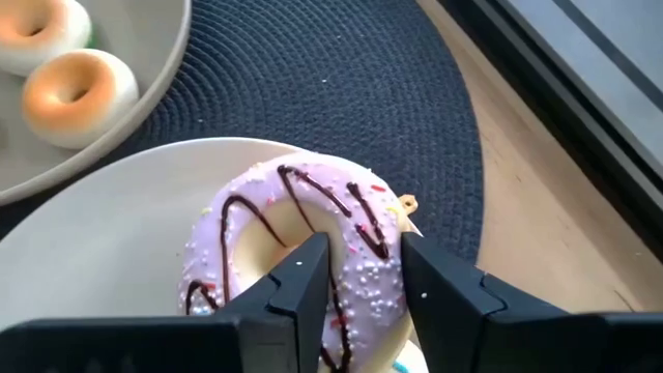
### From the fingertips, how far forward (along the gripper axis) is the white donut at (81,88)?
~6.3 centimeters

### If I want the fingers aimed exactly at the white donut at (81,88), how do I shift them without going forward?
left by 12.9 centimeters and up by 4.4 centimeters

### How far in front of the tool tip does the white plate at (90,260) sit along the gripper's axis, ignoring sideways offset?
~2.8 centimeters

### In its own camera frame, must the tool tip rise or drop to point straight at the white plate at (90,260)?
down

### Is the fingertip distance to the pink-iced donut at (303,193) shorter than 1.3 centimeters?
nope

